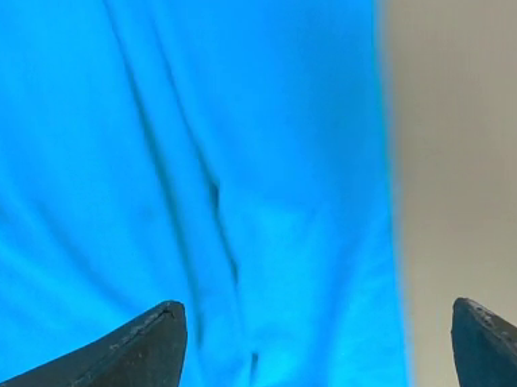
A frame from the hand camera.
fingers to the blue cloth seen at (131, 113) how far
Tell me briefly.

The gap is 15.0 cm.

